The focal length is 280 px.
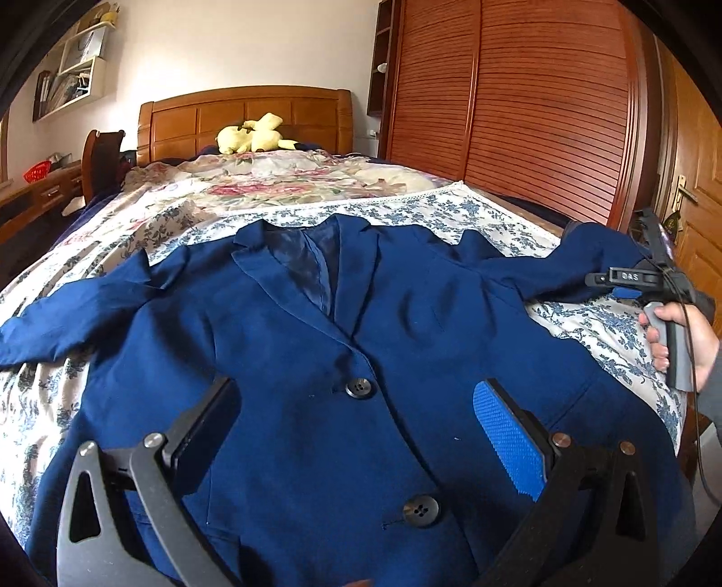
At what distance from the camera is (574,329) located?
0.274 metres

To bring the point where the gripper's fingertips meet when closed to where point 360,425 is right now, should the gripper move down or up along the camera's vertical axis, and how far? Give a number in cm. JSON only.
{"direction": "down", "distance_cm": 4.4}

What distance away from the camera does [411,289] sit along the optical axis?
320 mm

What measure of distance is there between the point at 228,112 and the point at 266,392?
5.922 ft

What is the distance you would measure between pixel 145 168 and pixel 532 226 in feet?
5.520

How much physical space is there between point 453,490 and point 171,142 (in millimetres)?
1921

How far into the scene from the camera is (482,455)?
0.447 ft

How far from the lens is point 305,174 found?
3.528 feet

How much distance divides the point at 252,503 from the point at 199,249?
358mm

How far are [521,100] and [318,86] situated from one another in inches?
55.56

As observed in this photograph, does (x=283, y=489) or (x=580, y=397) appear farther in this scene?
(x=580, y=397)

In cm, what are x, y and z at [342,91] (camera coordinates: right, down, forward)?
(-11.6, -146.0, 153.5)

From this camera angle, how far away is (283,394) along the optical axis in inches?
6.96

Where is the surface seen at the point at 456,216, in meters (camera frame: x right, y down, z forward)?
(0.239, -0.207, 0.631)

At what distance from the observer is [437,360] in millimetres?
224

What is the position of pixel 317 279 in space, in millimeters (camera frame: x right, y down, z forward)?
(-50, -25, 328)

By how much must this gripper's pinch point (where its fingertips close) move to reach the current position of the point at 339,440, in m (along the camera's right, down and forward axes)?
(-0.012, 0.049, 0.021)

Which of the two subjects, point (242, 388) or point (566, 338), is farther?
point (566, 338)

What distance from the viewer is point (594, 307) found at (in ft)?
1.060

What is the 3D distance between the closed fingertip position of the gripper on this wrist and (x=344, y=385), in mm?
68

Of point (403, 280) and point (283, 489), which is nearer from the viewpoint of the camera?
point (283, 489)

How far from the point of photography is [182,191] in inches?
31.52

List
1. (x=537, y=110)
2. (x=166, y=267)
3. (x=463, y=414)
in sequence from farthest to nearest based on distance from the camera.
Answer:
1. (x=537, y=110)
2. (x=166, y=267)
3. (x=463, y=414)

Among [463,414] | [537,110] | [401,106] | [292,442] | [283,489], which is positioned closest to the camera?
[283,489]

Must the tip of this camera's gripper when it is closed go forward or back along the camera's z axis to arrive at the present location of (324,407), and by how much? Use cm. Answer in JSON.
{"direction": "forward", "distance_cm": 4.2}

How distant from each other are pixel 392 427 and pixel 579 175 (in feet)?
2.952

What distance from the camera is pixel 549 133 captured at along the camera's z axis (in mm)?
621
